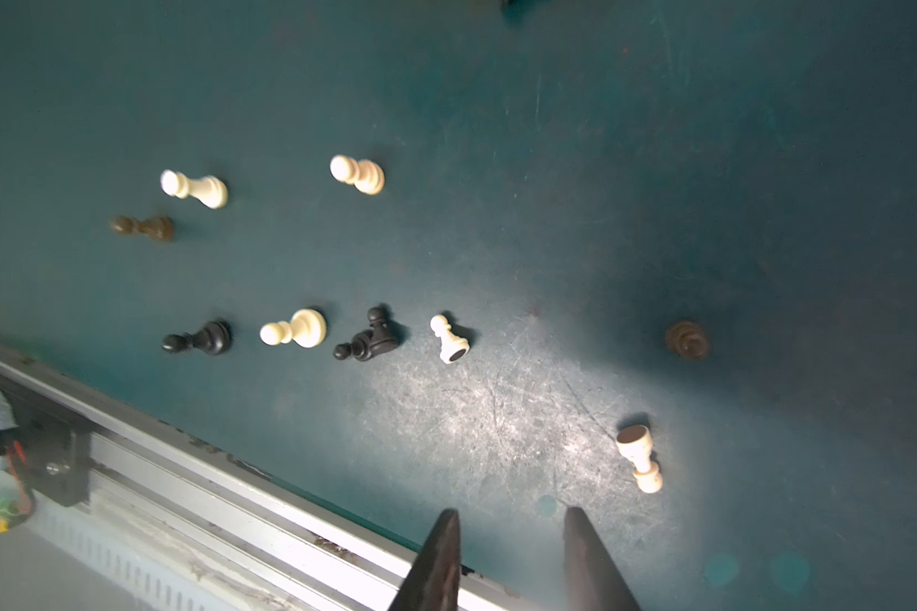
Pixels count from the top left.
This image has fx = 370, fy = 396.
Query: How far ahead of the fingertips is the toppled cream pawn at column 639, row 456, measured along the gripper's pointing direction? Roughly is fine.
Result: Approximately 3in.
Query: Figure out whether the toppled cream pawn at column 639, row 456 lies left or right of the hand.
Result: Right!
